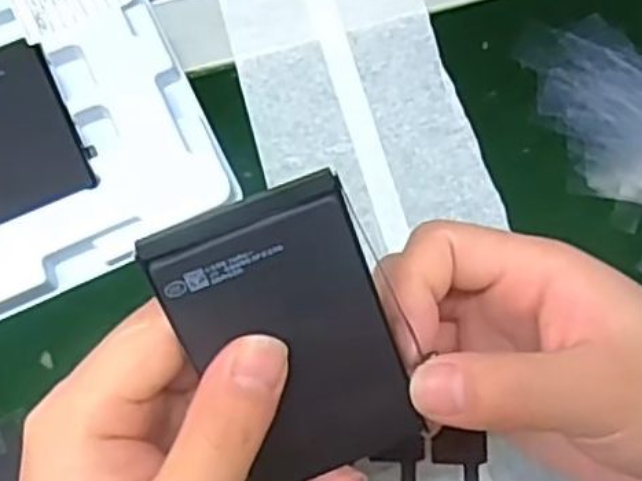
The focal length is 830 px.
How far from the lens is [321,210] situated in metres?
0.19

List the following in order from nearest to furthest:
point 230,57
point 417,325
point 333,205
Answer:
point 333,205, point 417,325, point 230,57

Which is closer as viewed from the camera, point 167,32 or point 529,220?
point 529,220

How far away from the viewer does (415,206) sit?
0.34 meters

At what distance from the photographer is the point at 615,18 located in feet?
1.19

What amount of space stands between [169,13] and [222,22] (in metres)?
0.02

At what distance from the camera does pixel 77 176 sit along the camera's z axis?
33.3 centimetres

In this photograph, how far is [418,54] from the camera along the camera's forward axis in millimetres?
362

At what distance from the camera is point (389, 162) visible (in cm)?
34.4

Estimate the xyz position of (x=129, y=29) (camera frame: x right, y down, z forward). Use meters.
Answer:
(-0.083, -0.091, 0.358)

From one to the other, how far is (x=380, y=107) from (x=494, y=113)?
48mm

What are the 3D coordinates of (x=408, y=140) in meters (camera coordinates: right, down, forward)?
(0.037, -0.042, 0.348)

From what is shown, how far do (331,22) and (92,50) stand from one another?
4.12 inches

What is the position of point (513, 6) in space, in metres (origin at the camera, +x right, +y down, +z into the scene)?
(0.086, -0.105, 0.367)

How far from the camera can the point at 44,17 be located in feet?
1.18

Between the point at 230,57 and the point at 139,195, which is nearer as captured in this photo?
the point at 139,195

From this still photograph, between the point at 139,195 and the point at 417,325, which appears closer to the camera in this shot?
the point at 417,325

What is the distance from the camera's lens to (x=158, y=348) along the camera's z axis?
0.20 m

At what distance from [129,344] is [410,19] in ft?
0.74

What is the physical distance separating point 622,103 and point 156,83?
19.8cm

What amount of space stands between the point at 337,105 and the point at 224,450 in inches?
7.77

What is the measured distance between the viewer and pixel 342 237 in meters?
0.20

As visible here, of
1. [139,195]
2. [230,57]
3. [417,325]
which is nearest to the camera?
[417,325]
